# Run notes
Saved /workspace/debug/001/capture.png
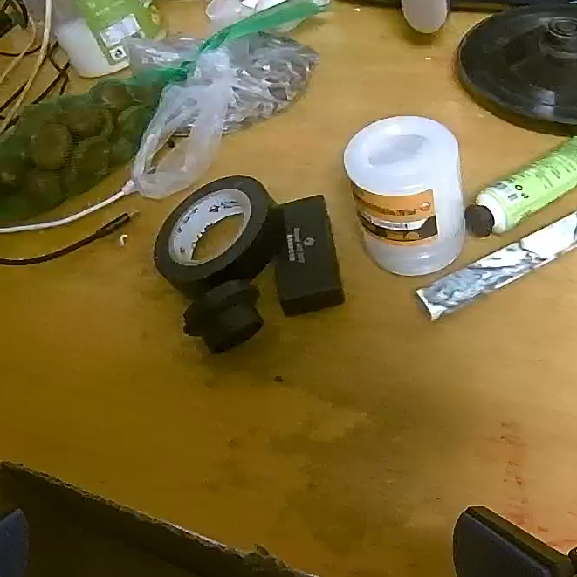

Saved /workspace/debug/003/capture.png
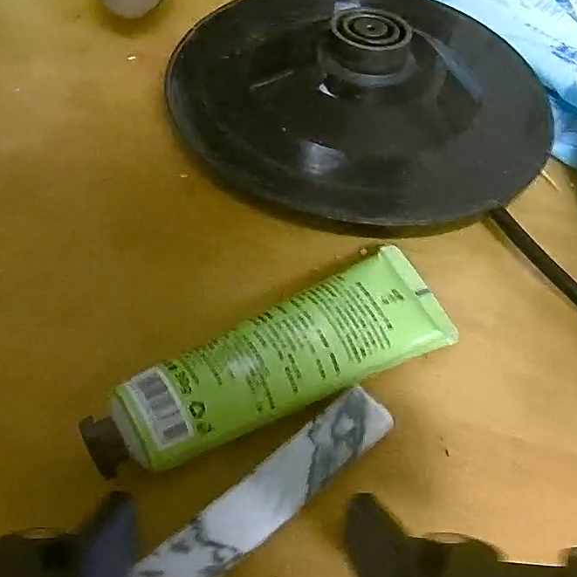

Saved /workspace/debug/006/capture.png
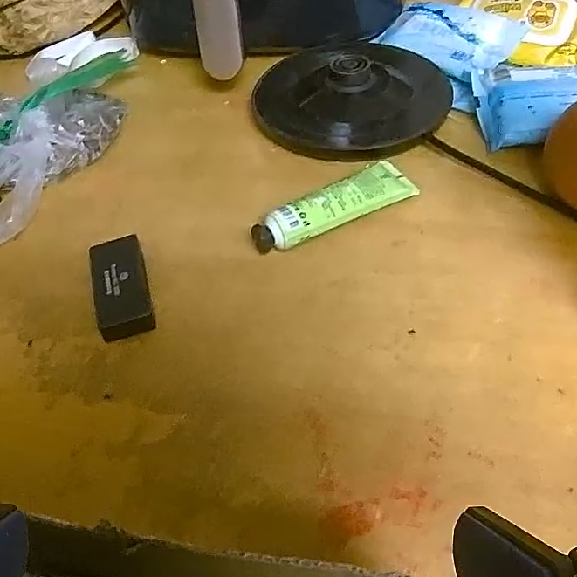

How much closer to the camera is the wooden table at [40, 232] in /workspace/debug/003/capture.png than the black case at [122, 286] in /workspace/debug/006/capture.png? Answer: 0.162 m.
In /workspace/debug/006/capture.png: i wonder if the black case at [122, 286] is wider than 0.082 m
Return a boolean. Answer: False
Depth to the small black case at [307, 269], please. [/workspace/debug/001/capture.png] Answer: About 0.329 m.
